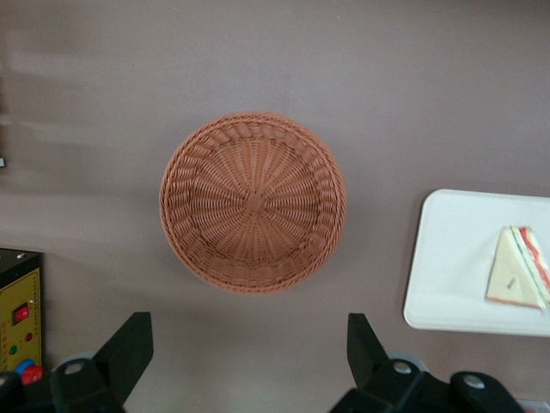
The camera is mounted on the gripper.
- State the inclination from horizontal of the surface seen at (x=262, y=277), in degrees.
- 55°.
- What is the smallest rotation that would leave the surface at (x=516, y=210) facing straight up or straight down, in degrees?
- 0°.
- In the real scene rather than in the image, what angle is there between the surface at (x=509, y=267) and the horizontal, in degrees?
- 86°.
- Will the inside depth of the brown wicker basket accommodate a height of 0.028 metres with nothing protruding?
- Yes.
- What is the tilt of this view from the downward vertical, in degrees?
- 12°.
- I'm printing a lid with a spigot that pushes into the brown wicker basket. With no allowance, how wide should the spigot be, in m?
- 0.274 metres.
